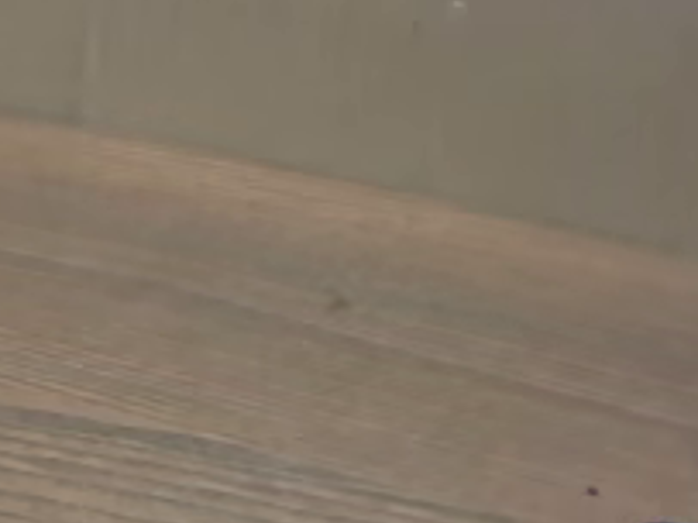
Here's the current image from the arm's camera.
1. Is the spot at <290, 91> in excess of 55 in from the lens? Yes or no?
No.
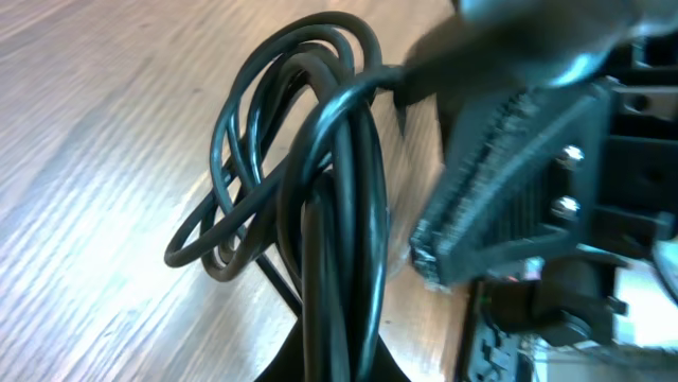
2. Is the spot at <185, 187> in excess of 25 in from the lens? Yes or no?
No.
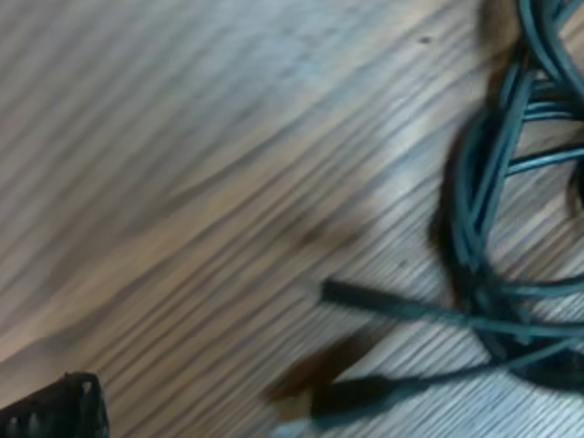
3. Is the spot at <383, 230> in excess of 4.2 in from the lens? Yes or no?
Yes.
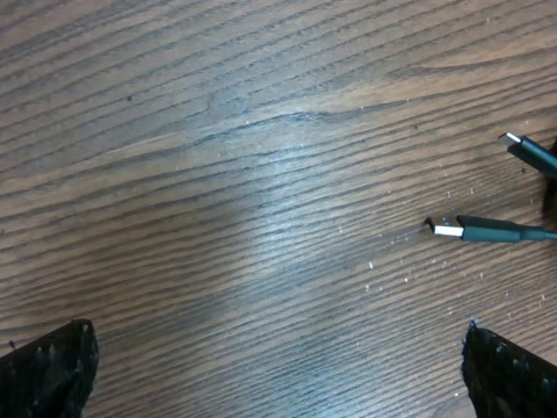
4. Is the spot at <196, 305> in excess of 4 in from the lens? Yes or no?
Yes.
